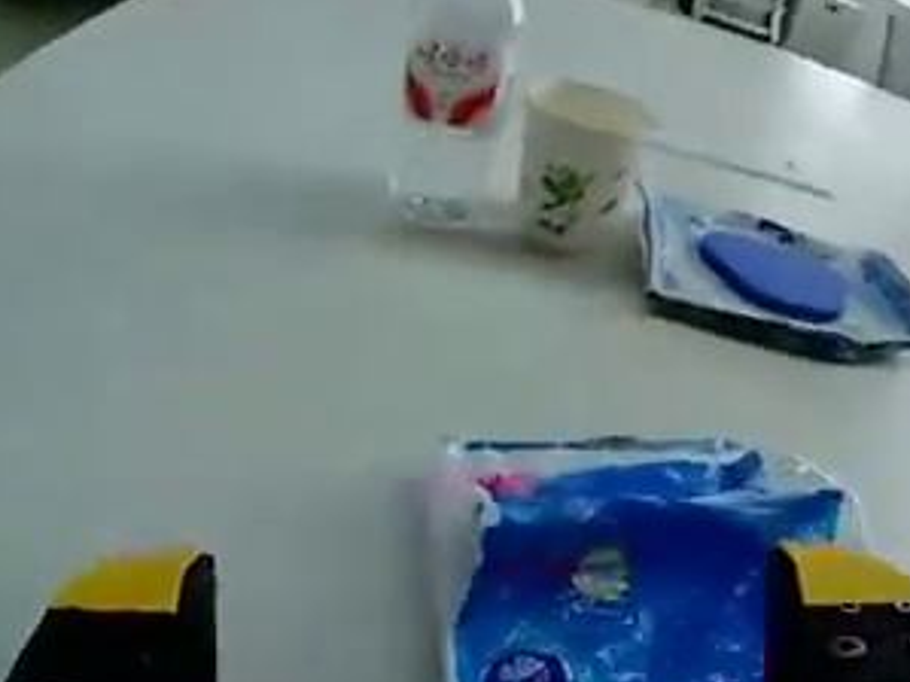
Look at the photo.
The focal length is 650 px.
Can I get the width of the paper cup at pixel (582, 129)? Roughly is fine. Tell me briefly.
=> I'd estimate 6 centimetres.
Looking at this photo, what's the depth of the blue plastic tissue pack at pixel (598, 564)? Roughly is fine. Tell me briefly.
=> I'd estimate 17 centimetres.
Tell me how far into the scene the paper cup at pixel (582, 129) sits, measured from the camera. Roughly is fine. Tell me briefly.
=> 30 centimetres.
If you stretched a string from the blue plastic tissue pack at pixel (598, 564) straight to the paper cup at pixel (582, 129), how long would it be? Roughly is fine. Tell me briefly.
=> Just about 20 centimetres.
